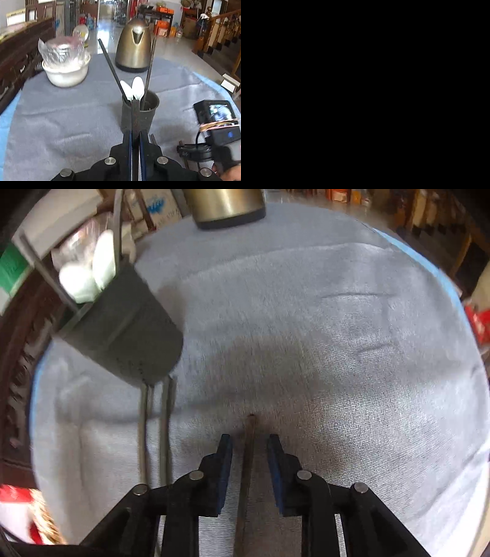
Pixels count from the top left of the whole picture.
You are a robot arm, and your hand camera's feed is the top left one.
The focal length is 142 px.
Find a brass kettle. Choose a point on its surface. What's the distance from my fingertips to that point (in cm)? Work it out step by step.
Where the fingertips would meet: pixel (132, 133), depth ≈ 13.1 cm
Brass kettle: pixel (133, 46), depth ≈ 53.6 cm
Ahead = object depth - fingertip depth = 53.6 - 13.1 = 40.5 cm
Right of the fingertips ≈ 0.2 cm
Down from the fingertips ≈ -23.2 cm
Total distance = √(ahead² + right² + down²) = √(40.5² + 0.2² + (-23.2)²) = 46.7 cm
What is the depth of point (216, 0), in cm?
372.9
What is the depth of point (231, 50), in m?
2.512
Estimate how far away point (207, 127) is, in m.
0.197
